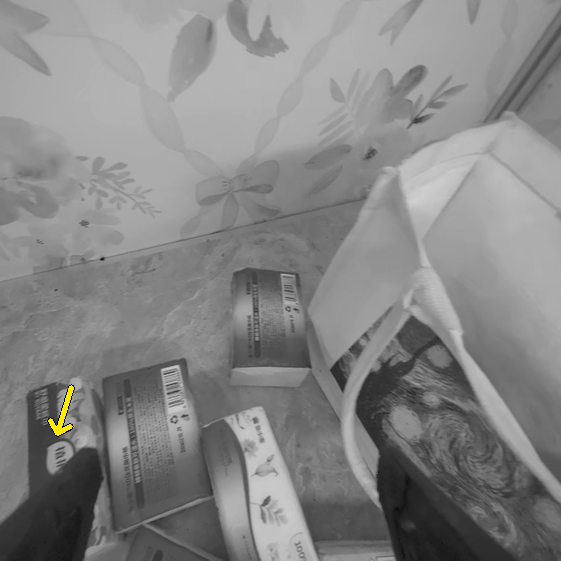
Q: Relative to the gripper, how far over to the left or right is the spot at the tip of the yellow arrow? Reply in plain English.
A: My estimate is 6.5 inches to the left.
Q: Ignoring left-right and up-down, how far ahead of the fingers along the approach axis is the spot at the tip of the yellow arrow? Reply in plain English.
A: About 5.5 inches, forward only.
